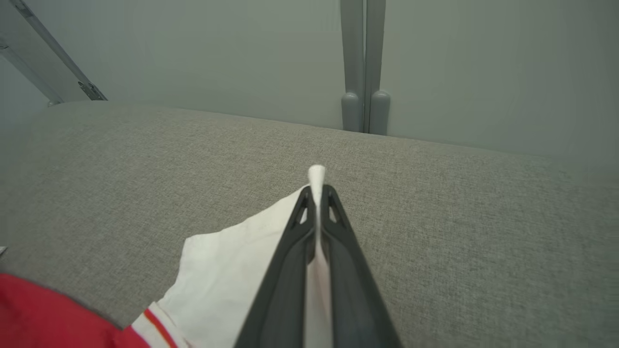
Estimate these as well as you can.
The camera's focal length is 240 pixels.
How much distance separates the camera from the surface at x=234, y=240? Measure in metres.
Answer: 0.162 meters
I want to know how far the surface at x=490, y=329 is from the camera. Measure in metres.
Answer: 0.119 meters
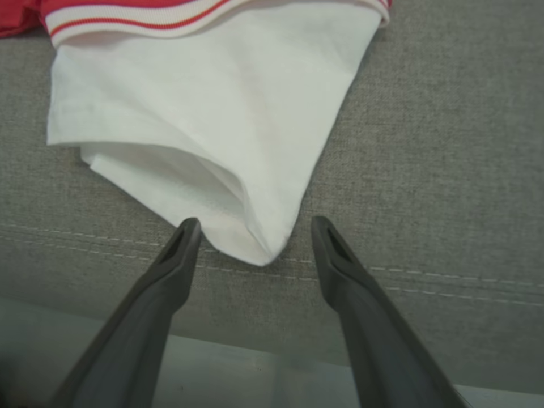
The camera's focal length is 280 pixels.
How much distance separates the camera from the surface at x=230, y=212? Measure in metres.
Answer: 0.120 meters
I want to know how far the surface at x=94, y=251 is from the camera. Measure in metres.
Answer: 0.127 meters
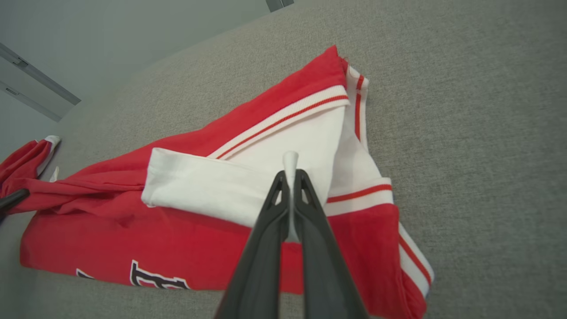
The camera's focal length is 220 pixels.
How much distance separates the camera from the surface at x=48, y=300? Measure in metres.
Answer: 0.215 meters
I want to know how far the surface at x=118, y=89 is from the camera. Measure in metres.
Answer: 0.412 meters
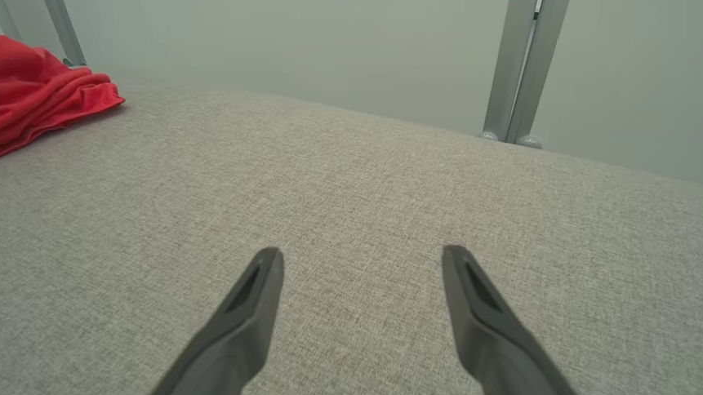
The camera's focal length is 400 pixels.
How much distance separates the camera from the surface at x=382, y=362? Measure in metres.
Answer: 0.159 meters
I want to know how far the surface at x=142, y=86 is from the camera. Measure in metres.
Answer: 0.429 meters
